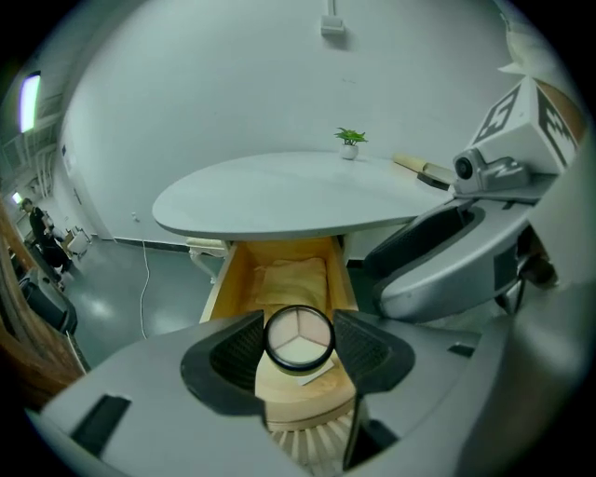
The white round table at (x=278, y=191) is at a depth of 167 mm.
The folded cloth at (x=291, y=277) appears at a camera distance of 324 mm.
Weighing the round black-rimmed makeup compact at (x=299, y=338) against the open wooden drawer at (x=229, y=279) for camera distance, the nearer is the round black-rimmed makeup compact.
Between the spot at pixel (x=182, y=271) and the spot at pixel (x=205, y=194), the one that lies farther from the camera is the spot at pixel (x=182, y=271).
Looking through the camera, the spot at pixel (x=343, y=140) is about 531 mm away.
